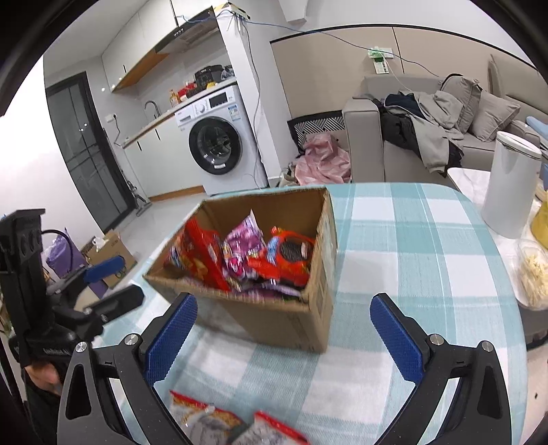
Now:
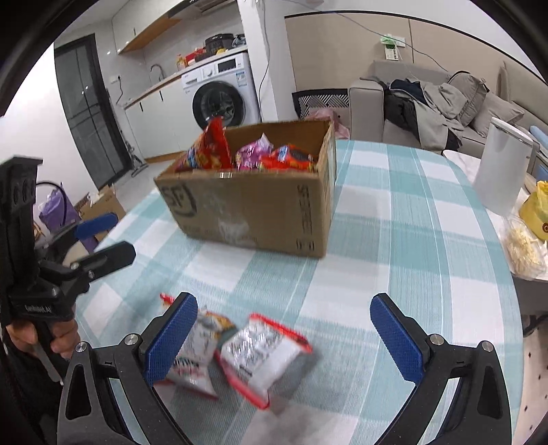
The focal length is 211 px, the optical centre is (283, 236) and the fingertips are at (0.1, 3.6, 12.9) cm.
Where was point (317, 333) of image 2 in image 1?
[318, 427]
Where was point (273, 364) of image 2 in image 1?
out of view
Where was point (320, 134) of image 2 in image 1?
[314, 210]
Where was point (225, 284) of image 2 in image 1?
[230, 379]
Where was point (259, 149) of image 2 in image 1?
[249, 234]
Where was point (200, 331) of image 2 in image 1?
[210, 433]
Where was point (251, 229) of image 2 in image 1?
[248, 331]
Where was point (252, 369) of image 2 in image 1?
out of view
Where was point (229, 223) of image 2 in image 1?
[225, 323]
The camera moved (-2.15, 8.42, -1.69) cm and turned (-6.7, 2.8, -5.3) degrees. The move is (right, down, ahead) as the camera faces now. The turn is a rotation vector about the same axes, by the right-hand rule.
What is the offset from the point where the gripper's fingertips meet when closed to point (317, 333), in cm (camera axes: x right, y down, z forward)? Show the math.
In image 1: (318, 427)
Lens distortion: too large to triangulate
Depth by eye ≈ 18.3 cm
Right of the camera ≈ 3.2 cm
Down from the camera ≈ 9.1 cm
Offset = (right, down, depth) − fingertips = (3.2, 9.1, 18.3) − (0.1, 3.6, 12.9) = (3.1, 5.5, 5.4) cm
Would closing now pinch that exact spot? no
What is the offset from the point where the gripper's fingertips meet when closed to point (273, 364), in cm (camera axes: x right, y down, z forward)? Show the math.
In image 1: out of view, so can't triangulate
Depth by eye ≈ 14.7 cm
Right of the camera ≈ -0.8 cm
Down from the camera ≈ 10.3 cm
Offset = (right, down, depth) − fingertips = (-0.8, 10.3, 14.7) − (0.1, 3.6, 12.9) = (-0.9, 6.7, 1.8) cm
Would closing now pinch that exact spot? no
